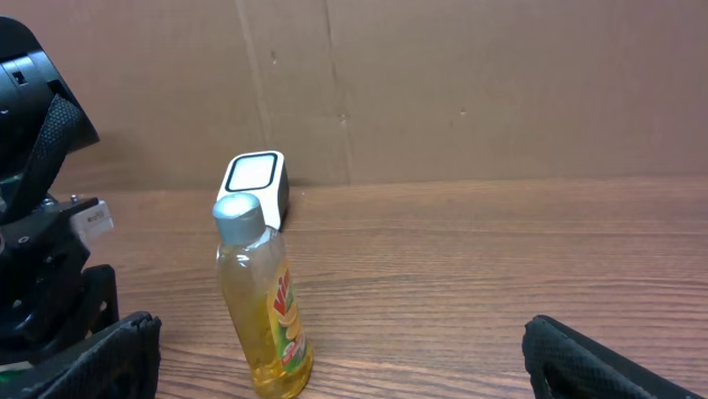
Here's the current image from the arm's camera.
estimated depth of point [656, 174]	21.5 inches
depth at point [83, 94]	27.5 inches
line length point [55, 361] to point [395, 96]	22.0 inches
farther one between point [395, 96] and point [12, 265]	point [395, 96]
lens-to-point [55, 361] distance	2.6 inches
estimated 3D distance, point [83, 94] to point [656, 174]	39.7 inches
